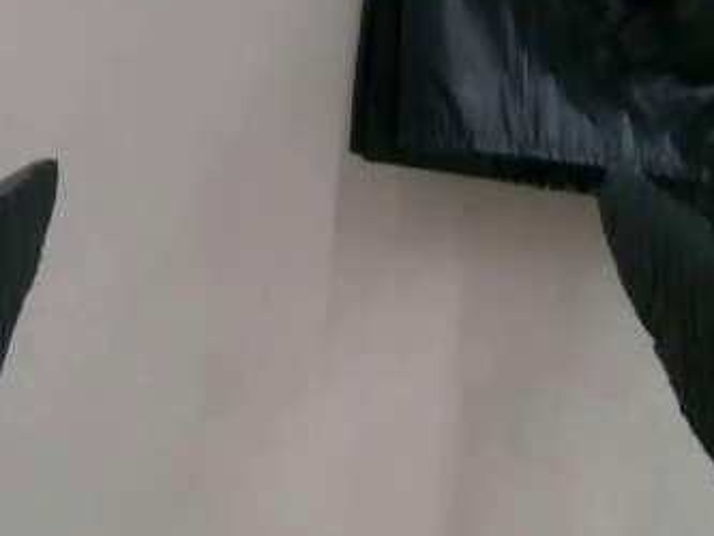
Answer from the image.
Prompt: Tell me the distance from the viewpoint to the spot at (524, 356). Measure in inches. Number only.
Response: 20.0

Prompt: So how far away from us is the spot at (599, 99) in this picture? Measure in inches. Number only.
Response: 16.6

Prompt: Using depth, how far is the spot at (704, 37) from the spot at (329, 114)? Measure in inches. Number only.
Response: 8.7

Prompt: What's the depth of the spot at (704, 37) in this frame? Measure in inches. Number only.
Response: 16.4

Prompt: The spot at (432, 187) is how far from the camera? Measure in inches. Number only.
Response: 18.5

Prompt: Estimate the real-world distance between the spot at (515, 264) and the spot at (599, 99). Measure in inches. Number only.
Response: 4.2

